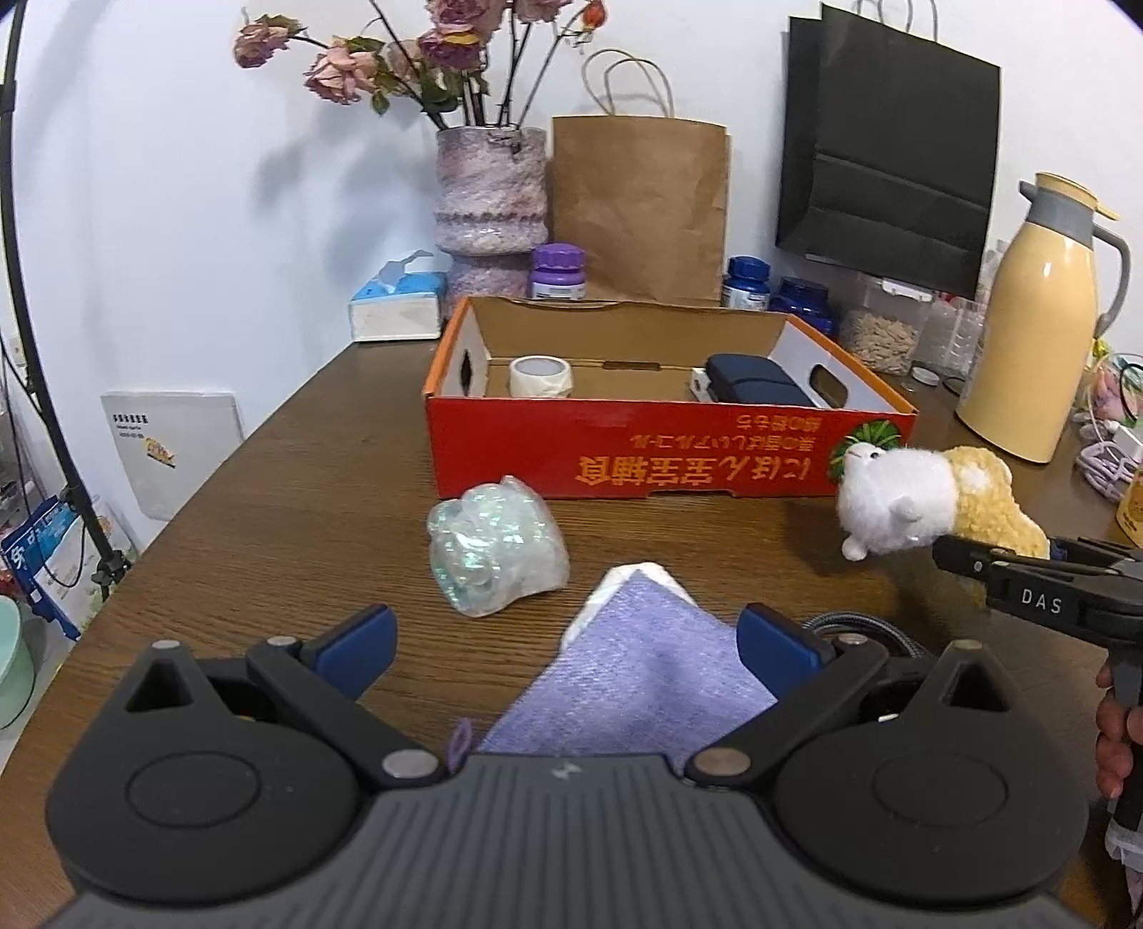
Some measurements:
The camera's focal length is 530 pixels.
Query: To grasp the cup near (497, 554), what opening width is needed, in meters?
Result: 0.065 m
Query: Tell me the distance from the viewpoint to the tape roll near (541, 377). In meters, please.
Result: 0.429 m
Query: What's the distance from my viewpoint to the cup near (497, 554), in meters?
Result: 0.229 m
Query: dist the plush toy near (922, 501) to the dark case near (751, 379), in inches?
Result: 7.2 in
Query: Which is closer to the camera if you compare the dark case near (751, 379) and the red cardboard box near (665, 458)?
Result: the red cardboard box
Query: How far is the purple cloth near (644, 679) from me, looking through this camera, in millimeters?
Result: 204 mm
